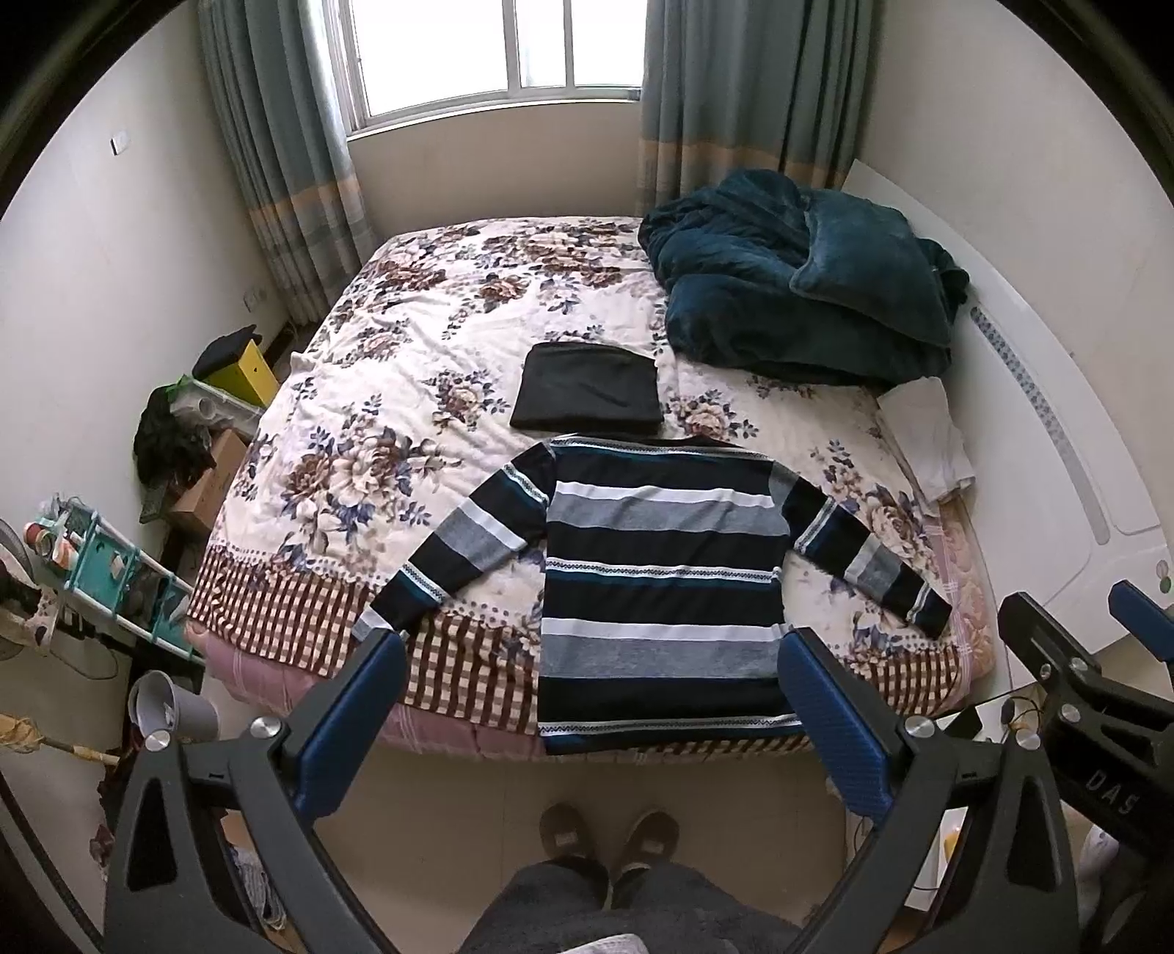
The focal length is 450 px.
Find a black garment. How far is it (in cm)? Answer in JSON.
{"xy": [587, 396], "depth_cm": 88.8}
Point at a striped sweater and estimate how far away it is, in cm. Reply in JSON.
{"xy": [660, 579], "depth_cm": 69.8}
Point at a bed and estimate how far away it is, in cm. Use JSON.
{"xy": [412, 344], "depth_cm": 102.0}
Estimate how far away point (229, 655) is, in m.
0.62
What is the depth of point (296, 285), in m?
1.80
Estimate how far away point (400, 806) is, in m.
0.97
